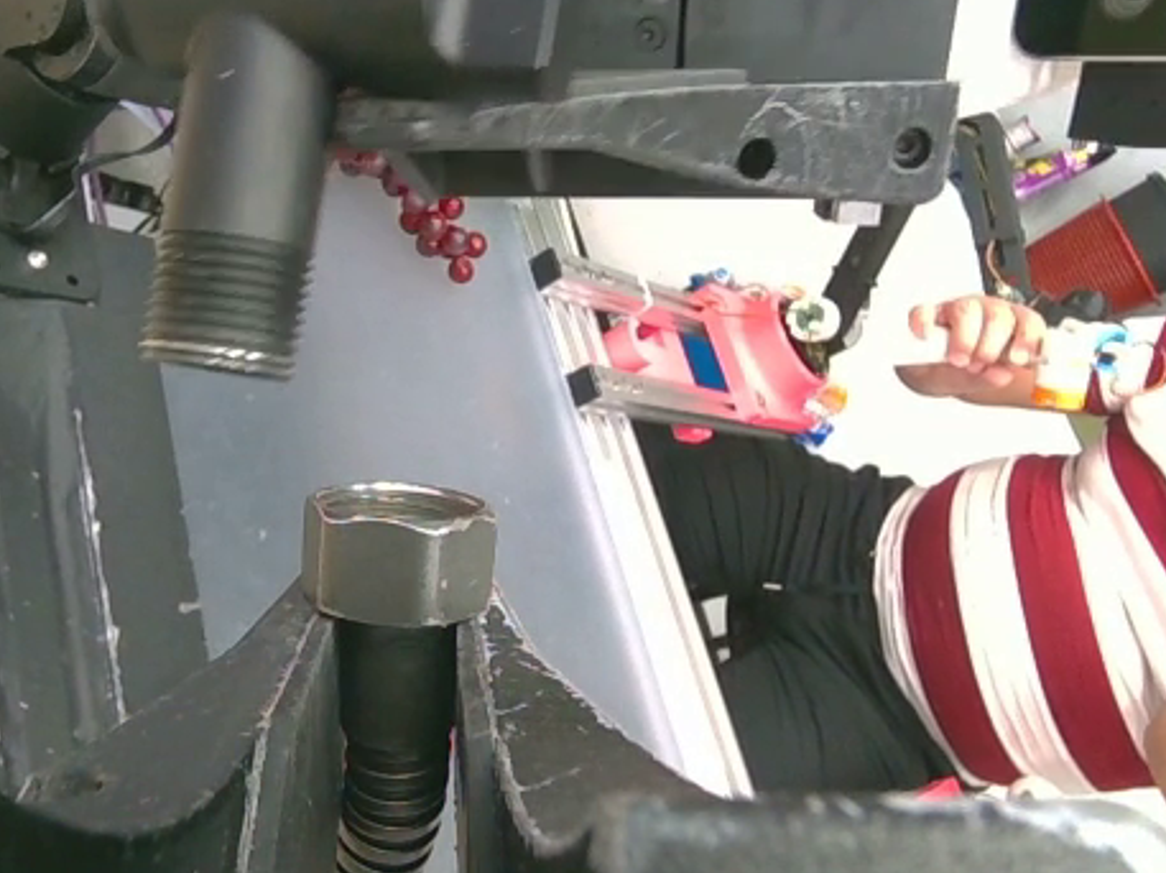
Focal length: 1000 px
Operator: Width of the threaded stub at pixel (225, 292) greater than 4 cm?
Robot: No
Operator: Width of the dark elbow fitting at pixel (261, 100) greater than 0.72 cm?
Robot: Yes
Operator: Work out how long the dark elbow fitting at pixel (261, 100) is. [cm]
Robot: 4.2 cm
Operator: Please determine how far apart the threaded stub at pixel (225, 292) and the dark elbow fitting at pixel (261, 100) are. [cm]
Robot: 2.4 cm
